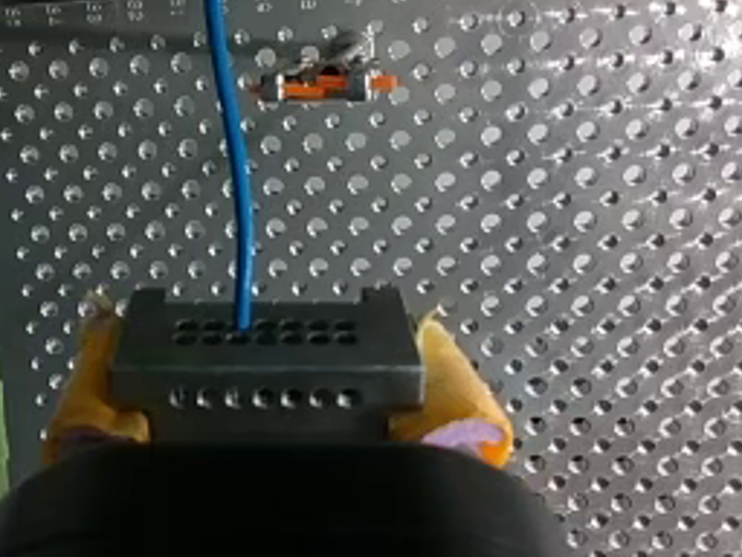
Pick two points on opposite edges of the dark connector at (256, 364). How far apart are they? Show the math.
Actual size ≈ 4.1 cm
Edges: (111, 364), (418, 364)
Apparent size = 418 − 111 = 307 px
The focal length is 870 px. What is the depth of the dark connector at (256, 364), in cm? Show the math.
Distance = focal length × actual size / apparent size = 870 × 4.1 / 307 = 11.6 cm
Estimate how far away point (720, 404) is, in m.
0.405
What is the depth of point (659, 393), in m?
0.408
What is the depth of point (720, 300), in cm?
39.5
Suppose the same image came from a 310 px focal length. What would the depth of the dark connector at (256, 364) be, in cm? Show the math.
Distance = focal length × actual size / apparent size = 310 × 4.1 / 307 = 4.1 cm
